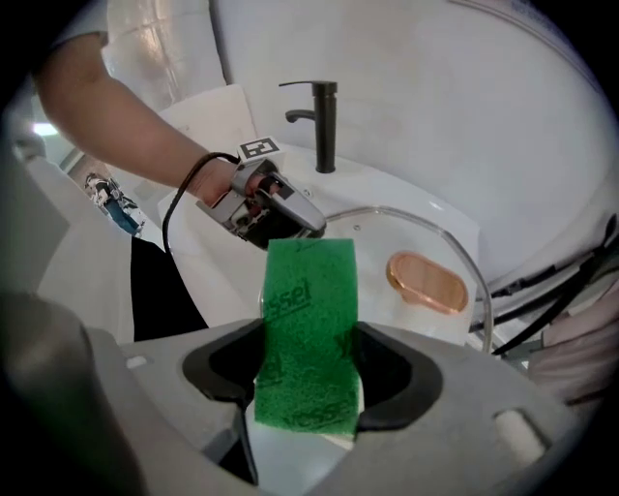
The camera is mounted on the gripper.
(1) depth check: the spot at pixel x=368, y=233 vs the spot at pixel x=219, y=143, which is farther
Solution: The spot at pixel x=219, y=143.
(2) How far back from the lens is the spot at pixel x=217, y=136? Measure in cm.
Solution: 37.1 centimeters.
(3) If I'm looking through this camera, how far away is the green sponge? Measure in cm.
Solution: 9.8 centimeters.
